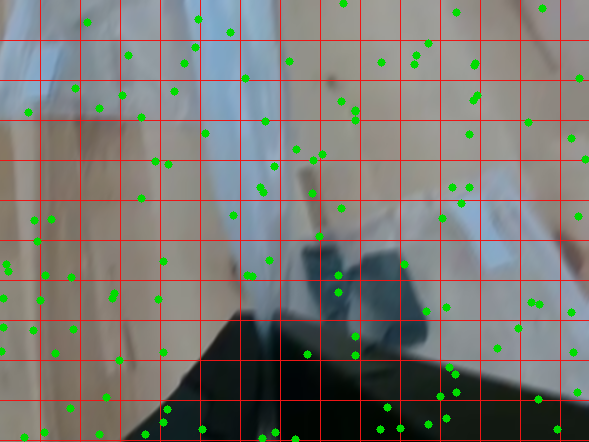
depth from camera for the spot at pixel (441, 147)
13.9 inches

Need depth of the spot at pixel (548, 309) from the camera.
12.5 inches

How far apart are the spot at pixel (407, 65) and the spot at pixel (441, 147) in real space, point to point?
2.5 inches

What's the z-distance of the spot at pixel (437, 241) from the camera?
13.0 inches

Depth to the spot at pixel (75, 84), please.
14.0 inches

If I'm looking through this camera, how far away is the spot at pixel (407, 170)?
13.6 inches

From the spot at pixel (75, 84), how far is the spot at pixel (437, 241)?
10.1 inches

